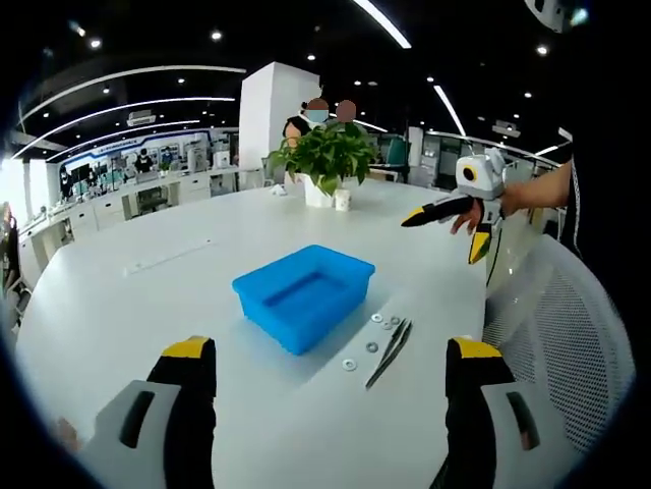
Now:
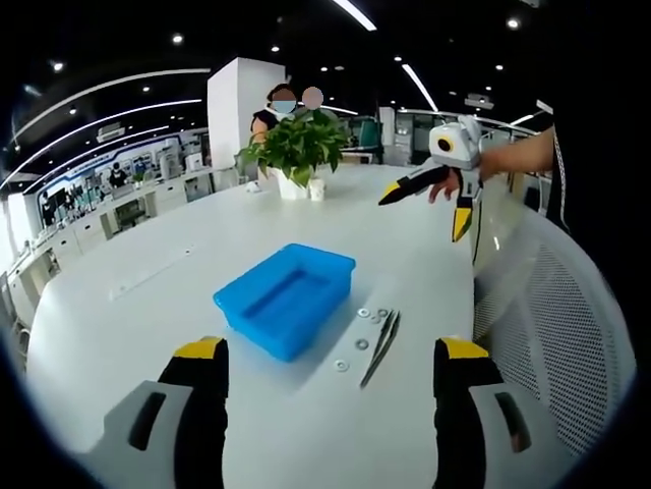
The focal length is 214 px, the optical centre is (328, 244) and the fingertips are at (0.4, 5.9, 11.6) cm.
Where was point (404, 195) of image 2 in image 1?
[427, 220]
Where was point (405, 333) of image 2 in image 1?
[415, 341]
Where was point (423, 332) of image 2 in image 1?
[432, 342]
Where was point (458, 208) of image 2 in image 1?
[477, 232]
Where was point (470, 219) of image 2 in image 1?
[488, 245]
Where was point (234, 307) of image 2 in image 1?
[251, 295]
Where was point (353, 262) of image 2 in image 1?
[373, 268]
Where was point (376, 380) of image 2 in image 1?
[382, 382]
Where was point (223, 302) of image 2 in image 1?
[241, 289]
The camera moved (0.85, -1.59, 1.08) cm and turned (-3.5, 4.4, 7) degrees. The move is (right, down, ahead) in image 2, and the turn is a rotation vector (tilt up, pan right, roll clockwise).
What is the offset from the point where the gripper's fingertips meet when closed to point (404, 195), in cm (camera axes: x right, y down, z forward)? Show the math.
Same point in image 1: (427, 220)
Lens distortion: small
With the camera's turn undone = (427, 220) rotated by (3.5, -4.4, -7) degrees = (404, 197)
Parallax in y = 197 - 195 = 2 px, too small to triangulate
Depth by eye ≈ 31.2 cm
Right of the camera ≈ 11.8 cm
Down from the camera ≈ -7.6 cm
From the fingertips = (right, down, depth) - fingertips = (11.8, -7.6, 31.2) - (0.4, 5.9, 11.6) = (11.4, -13.5, 19.6) cm
Between the fingers? no
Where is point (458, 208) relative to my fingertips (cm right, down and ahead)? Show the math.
Same point in image 1: (477, 232)
Lens distortion: too large to triangulate
Depth by eye ≈ 25.8 cm
Right of the camera ≈ 18.3 cm
Down from the camera ≈ -5.0 cm
From the fingertips = (right, down, depth) - fingertips = (18.3, -5.0, 25.8) - (0.4, 5.9, 11.6) = (17.9, -10.9, 14.2) cm
Between the fingers? no
